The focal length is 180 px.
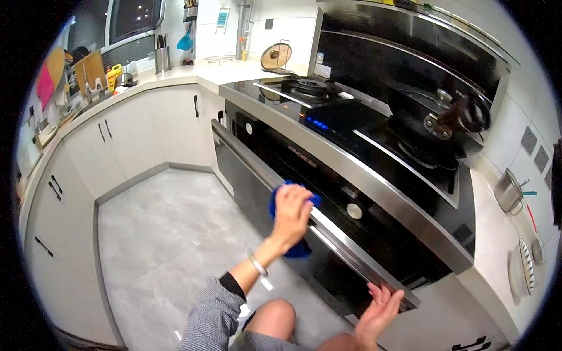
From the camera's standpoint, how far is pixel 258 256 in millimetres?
367

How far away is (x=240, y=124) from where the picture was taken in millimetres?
724

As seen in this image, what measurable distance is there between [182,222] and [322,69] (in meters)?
1.207

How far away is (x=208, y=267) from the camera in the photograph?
0.861m

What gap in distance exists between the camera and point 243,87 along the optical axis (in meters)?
1.415

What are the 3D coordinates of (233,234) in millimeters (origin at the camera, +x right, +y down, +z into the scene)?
(-344, 297, 1020)

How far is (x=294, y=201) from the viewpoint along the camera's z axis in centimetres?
38.7

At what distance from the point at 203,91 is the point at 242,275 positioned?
38.58 inches

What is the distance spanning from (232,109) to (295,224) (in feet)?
2.009

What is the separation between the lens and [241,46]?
1.135 m

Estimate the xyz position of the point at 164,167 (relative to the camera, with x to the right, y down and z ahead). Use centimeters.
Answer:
(-110.7, -15.6, 129.3)

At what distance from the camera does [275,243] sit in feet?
1.240

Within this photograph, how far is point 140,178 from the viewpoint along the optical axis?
1.089 metres

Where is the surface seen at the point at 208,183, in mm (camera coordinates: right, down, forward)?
(-609, -7, 1246)

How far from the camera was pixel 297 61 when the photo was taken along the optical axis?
955 mm
